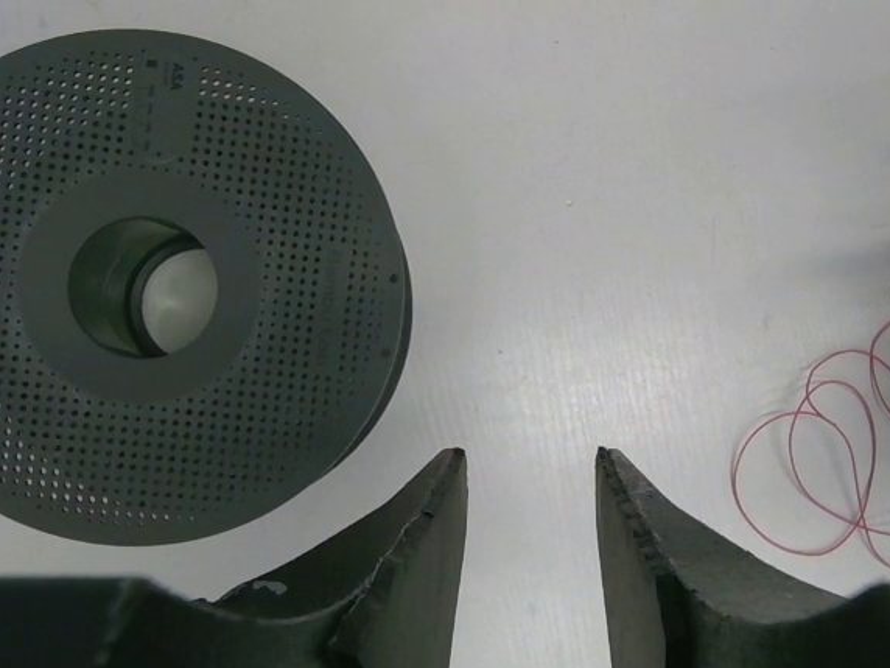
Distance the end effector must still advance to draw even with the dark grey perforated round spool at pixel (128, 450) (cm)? 6.5 cm
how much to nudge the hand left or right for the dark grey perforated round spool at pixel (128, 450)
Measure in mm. Left by 158 mm
